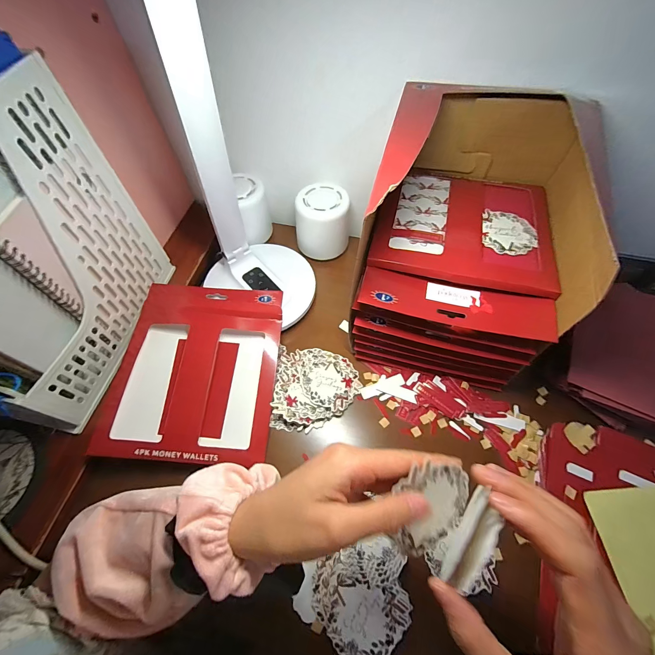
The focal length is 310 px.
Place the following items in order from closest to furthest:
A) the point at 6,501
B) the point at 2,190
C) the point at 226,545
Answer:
the point at 226,545, the point at 2,190, the point at 6,501

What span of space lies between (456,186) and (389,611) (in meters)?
0.470

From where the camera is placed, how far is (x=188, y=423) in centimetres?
35.0

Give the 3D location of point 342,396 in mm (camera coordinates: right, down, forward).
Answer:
(18, 88, 390)

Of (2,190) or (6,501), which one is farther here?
(6,501)

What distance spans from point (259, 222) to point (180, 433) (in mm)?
340

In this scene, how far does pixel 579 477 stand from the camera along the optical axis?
13.24 inches

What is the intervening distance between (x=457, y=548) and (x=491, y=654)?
180mm

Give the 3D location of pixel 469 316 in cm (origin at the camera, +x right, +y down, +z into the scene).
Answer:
(14.5, -1.1, 32.1)

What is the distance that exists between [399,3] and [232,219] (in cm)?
33.7

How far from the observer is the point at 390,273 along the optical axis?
34.0cm

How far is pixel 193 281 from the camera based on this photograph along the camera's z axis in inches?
19.18

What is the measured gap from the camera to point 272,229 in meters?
0.552

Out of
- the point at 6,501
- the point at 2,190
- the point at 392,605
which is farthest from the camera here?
the point at 6,501

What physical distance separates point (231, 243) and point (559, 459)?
0.479m

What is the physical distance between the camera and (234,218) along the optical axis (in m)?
0.408

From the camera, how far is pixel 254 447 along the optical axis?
352mm

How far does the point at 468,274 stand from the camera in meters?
0.333

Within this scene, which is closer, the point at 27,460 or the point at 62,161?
the point at 62,161

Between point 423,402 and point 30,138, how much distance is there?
0.474 meters

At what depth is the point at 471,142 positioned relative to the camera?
38.7 centimetres

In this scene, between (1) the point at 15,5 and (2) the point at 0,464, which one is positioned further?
(2) the point at 0,464

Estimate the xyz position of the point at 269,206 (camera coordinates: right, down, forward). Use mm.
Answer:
(-102, -210, 537)
